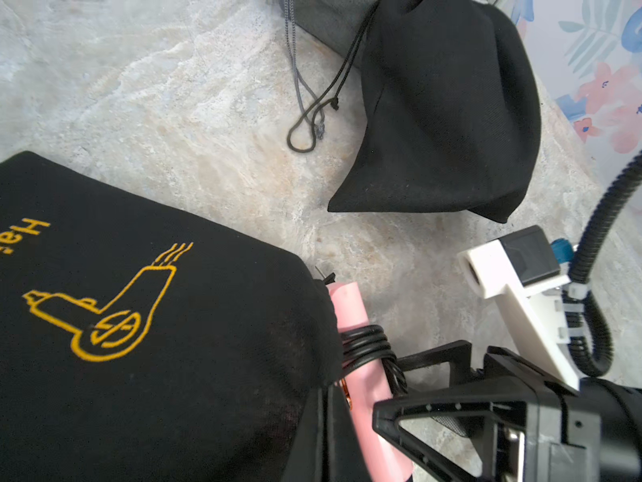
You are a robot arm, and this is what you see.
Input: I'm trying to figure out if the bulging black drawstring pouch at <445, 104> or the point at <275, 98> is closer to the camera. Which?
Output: the bulging black drawstring pouch at <445, 104>
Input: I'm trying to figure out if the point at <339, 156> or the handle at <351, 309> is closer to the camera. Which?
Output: the handle at <351, 309>
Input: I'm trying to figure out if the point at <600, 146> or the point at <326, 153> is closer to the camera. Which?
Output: the point at <326, 153>
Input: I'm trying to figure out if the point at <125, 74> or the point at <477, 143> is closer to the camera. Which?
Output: the point at <477, 143>
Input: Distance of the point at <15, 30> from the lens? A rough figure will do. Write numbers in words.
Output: twenty-four centimetres
